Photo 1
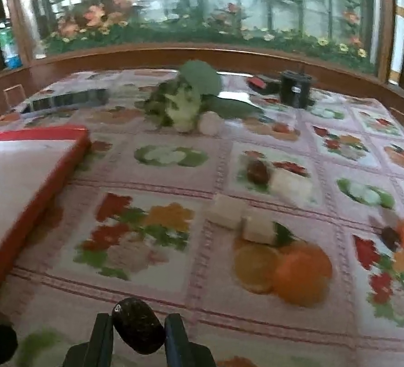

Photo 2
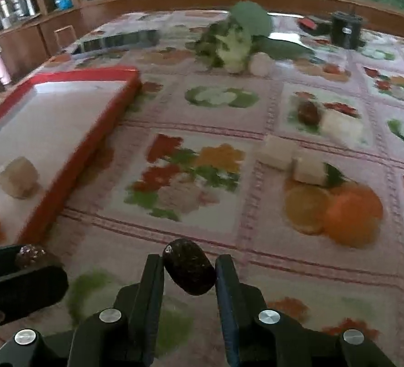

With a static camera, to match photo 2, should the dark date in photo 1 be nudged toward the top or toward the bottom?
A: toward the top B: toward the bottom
A
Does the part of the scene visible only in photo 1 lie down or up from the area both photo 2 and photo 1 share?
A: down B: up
B
